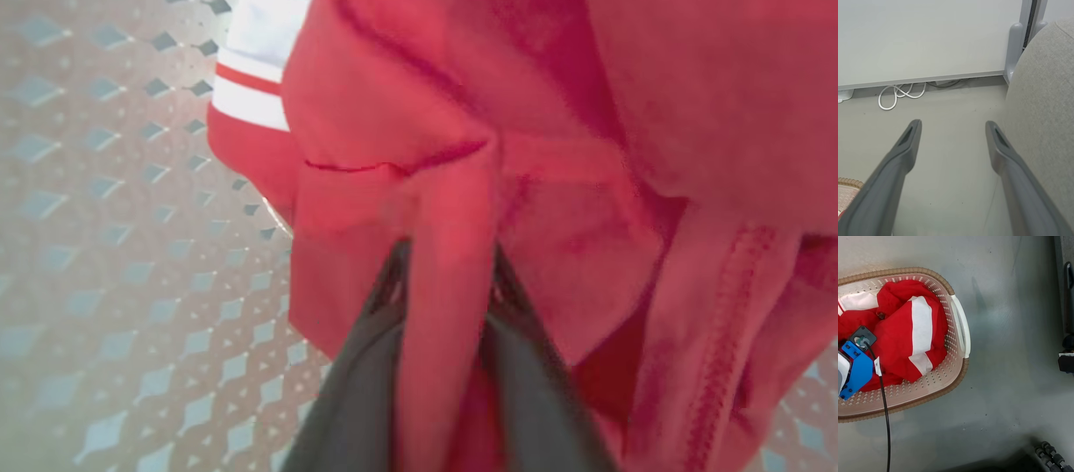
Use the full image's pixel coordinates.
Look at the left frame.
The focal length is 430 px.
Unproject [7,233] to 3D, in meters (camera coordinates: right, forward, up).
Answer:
(-0.092, 0.100, 0.000)

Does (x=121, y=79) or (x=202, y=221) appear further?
(x=202, y=221)

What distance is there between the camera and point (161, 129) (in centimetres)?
13.4

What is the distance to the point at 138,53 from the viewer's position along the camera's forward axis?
0.392 feet

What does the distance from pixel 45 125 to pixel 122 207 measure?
27mm

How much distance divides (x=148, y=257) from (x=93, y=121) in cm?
3.9

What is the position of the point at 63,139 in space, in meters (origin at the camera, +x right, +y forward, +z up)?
(-0.087, 0.108, 0.024)

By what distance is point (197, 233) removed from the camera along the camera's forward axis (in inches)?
5.56

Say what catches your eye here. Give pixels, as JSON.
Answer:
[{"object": "red clothing", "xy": [688, 91]}, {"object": "basket", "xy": [31, 181]}]

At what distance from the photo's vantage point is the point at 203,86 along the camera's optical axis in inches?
5.69

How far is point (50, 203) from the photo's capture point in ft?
0.351

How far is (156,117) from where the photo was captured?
132 mm

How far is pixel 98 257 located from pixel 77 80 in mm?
45

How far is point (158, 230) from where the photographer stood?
13.1 cm

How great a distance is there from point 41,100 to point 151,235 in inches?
1.67

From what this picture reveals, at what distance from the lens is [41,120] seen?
10.3cm
